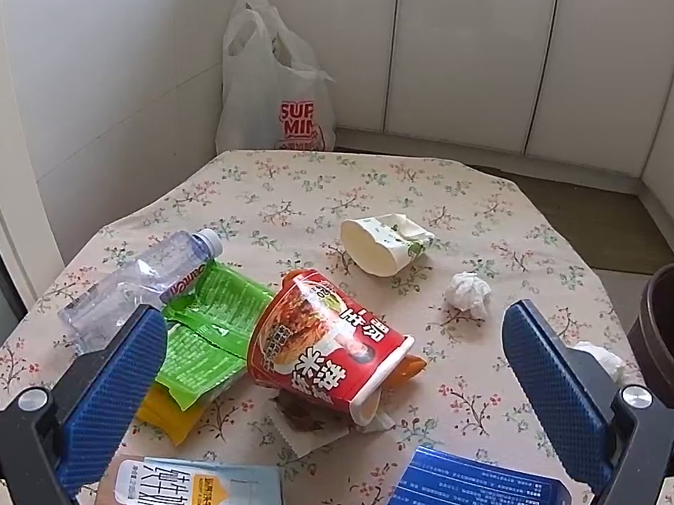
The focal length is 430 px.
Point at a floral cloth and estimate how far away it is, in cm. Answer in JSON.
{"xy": [356, 191], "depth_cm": 58.9}
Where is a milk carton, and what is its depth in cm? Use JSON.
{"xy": [194, 498], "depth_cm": 20.6}
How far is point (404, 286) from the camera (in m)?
0.43
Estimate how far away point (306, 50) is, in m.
1.02
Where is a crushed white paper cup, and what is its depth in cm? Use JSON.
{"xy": [385, 242], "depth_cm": 43.2}
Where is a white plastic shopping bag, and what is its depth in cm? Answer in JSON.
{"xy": [266, 84], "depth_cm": 94.9}
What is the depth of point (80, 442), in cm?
6.2
